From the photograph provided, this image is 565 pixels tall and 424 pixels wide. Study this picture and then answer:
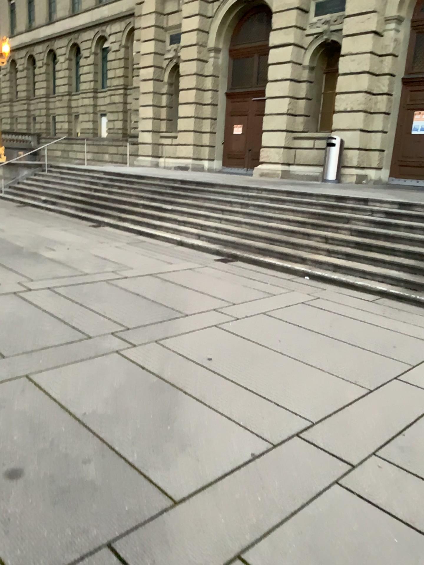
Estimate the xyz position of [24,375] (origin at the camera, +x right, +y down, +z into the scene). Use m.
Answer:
(-1.36, 0.72, 3.40)

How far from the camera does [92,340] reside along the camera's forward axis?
4.14 metres

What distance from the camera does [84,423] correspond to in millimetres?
2818

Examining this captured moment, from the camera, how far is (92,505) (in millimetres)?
2168

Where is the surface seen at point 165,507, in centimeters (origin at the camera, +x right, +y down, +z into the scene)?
(-21, 108, 219)

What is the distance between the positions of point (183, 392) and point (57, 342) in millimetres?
1373

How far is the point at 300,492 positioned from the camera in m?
2.36

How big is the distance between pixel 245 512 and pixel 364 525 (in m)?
0.55

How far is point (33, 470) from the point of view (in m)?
2.38

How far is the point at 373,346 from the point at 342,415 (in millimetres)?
1477

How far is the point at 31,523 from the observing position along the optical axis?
2.03 m

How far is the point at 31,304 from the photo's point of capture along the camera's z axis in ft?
16.1

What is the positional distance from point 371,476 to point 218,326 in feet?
8.00

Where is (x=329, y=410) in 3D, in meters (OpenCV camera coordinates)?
(0.80, 0.91, 3.19)

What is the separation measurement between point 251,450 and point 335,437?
561mm

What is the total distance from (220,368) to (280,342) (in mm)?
896

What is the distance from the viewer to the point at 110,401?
310cm

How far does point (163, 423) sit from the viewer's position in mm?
2885
